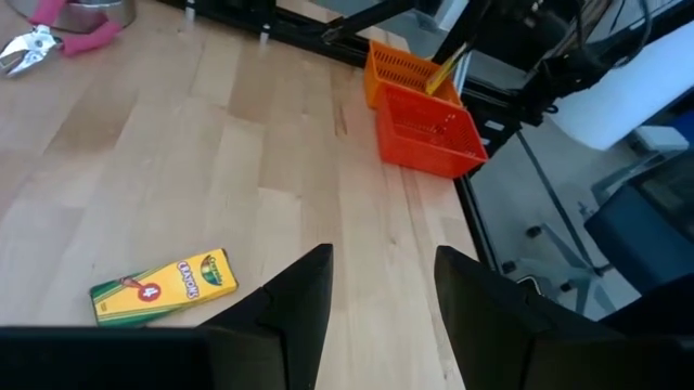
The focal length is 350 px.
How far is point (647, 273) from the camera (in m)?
1.229
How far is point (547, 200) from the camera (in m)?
2.313
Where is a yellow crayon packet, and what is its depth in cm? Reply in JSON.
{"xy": [163, 287], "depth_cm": 27.6}
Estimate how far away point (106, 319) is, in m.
0.250
